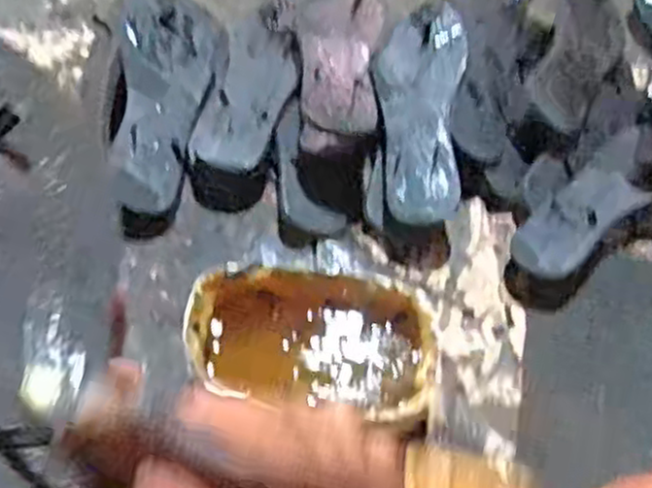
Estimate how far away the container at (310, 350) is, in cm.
64.6
